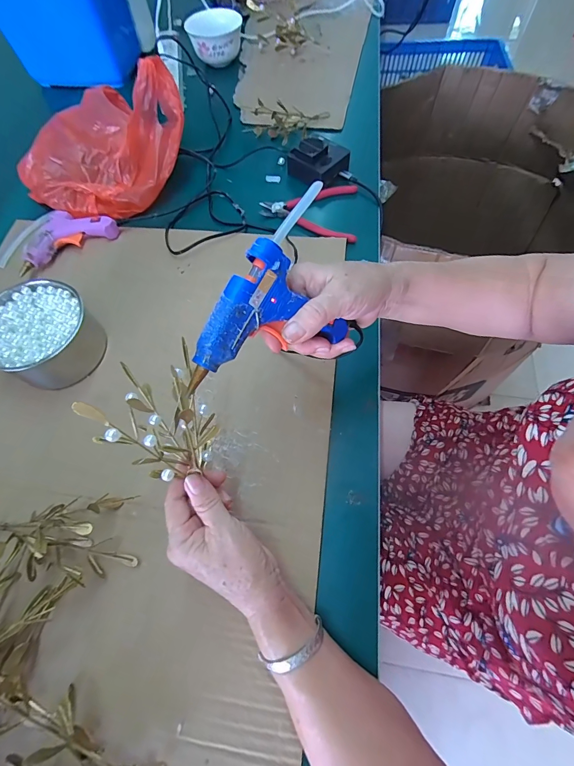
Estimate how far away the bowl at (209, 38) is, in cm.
70.6
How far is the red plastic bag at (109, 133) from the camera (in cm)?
52.2
